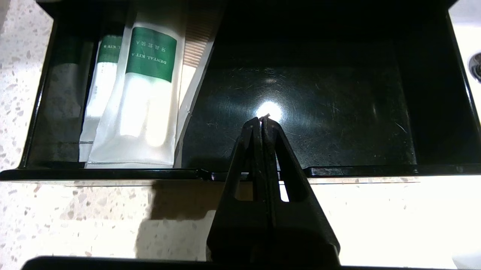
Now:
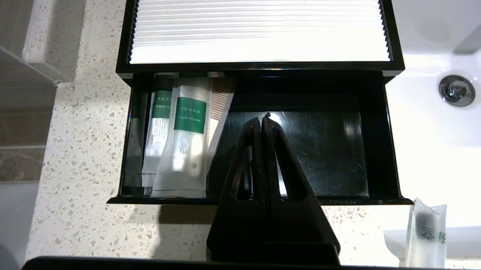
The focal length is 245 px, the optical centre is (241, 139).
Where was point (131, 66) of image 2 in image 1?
out of view
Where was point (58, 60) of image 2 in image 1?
out of view
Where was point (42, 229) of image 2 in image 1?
out of view
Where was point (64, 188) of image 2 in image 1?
out of view
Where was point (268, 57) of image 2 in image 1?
out of view
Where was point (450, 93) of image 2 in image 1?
out of view
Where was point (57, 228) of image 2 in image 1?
out of view
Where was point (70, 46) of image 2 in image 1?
out of view
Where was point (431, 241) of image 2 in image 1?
out of view
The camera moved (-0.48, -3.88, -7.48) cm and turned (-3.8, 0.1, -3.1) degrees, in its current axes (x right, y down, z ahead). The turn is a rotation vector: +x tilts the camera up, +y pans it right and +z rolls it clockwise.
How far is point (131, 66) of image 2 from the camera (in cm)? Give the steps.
Match in image 1: out of view, so can't triangulate
Depth by eye ~ 18.1 cm
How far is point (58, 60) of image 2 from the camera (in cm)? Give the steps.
Match in image 1: out of view, so can't triangulate
Depth by eye ~ 23.4 cm
